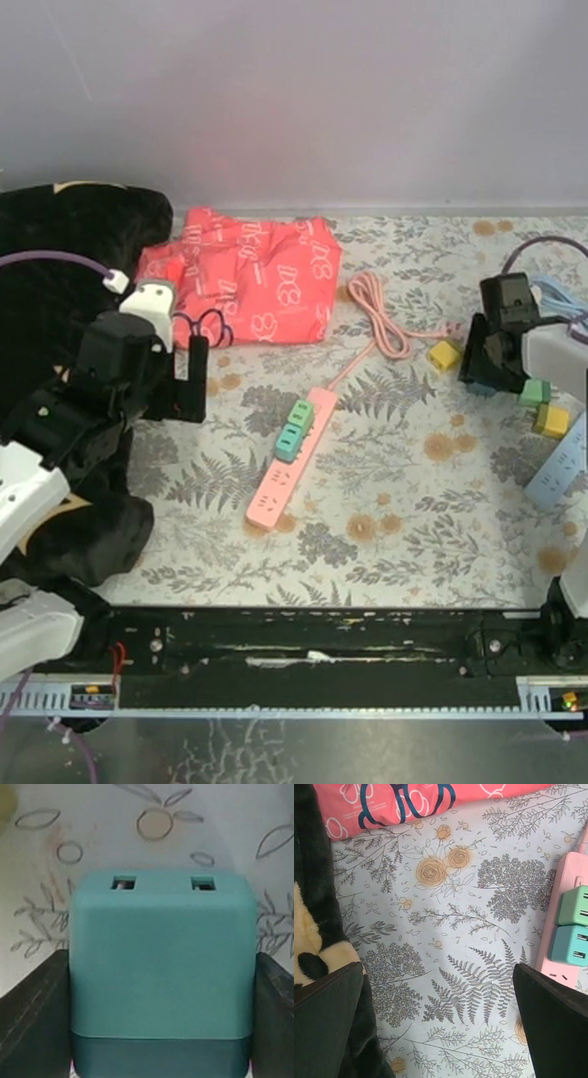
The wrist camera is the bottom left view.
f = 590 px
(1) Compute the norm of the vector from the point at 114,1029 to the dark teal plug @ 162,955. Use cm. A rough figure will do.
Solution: About 2 centimetres.
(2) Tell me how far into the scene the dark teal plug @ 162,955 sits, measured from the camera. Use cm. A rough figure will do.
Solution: About 12 centimetres.
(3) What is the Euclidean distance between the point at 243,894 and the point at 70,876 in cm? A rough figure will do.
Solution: About 5 centimetres.
